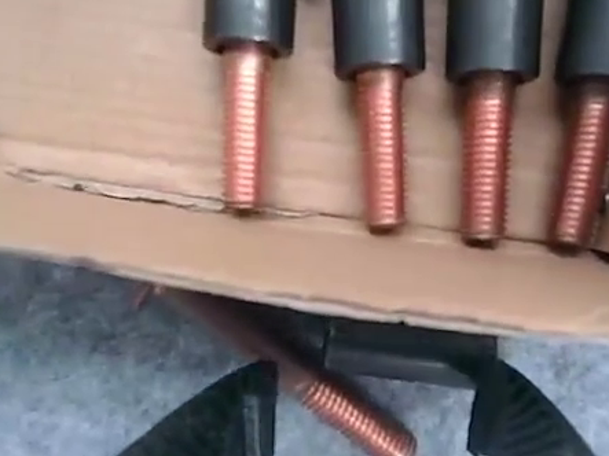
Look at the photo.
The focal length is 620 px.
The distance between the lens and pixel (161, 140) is 132 millimetres.
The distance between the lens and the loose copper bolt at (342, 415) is 127 millimetres.
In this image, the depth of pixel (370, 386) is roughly 134 millimetres.
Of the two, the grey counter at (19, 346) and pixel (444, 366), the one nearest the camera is pixel (444, 366).
